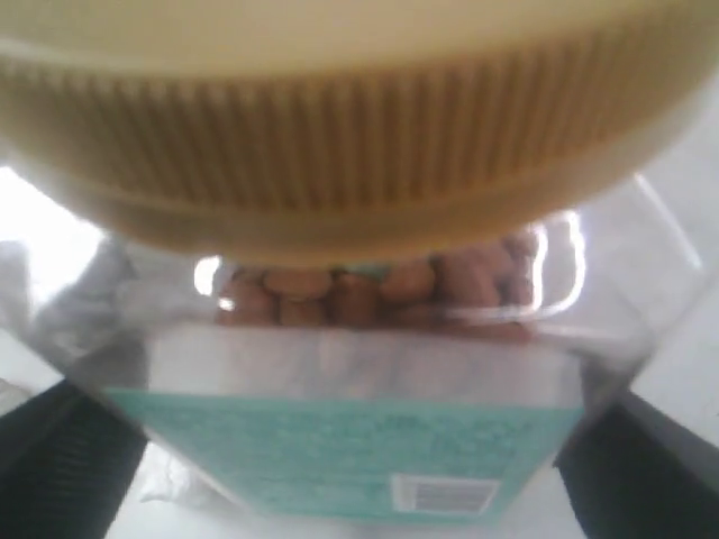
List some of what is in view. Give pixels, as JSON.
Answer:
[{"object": "tilted gold-lidded clear jar", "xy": [360, 147]}]

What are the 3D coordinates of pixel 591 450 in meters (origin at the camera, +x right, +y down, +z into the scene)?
(0.043, 0.038, 0.104)

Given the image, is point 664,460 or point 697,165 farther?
point 697,165

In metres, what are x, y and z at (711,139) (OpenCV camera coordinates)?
(0.145, -0.043, 0.229)

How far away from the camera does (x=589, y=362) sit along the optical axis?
0.18 metres

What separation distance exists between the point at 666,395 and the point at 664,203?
0.254ft

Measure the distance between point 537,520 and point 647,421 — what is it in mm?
79

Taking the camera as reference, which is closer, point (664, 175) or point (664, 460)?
point (664, 460)

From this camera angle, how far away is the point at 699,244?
20.2cm

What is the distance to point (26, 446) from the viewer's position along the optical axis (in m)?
0.08

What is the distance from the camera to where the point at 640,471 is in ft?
0.29

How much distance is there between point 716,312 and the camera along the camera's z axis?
185 millimetres

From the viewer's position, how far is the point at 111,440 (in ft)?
0.33

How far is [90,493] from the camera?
0.10m

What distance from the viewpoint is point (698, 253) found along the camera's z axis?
0.20 m

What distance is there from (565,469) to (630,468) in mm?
24

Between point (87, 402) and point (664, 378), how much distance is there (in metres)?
0.16
